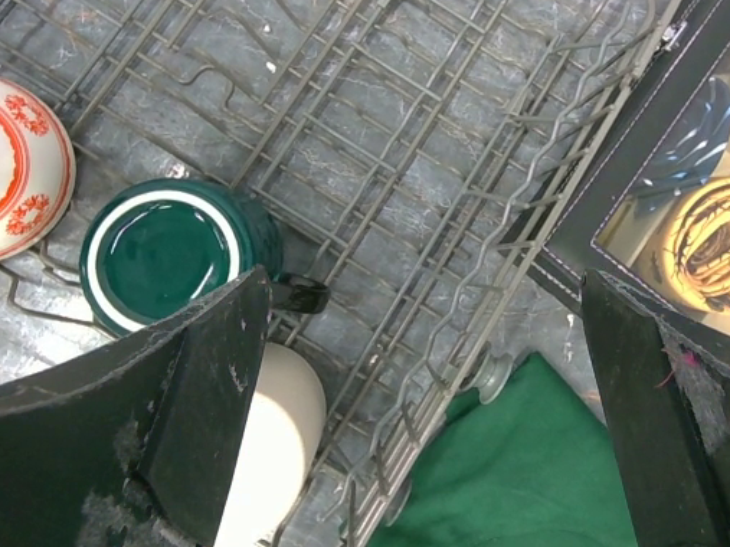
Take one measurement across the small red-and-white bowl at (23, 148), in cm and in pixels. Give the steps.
Real span: about 9.3 cm
Edge pixels: (24, 89), (24, 249)
Apparent span = 249 - 89 = 160 px
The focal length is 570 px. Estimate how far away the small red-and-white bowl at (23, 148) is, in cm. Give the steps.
Depth = focal length * real span / apparent span = 570 * 9.3 / 160 = 33.1 cm
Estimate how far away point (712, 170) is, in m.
0.34
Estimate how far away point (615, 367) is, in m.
0.12
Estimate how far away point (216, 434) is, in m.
0.11
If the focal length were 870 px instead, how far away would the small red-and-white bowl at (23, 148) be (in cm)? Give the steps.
Depth = focal length * real span / apparent span = 870 * 9.3 / 160 = 50.6 cm
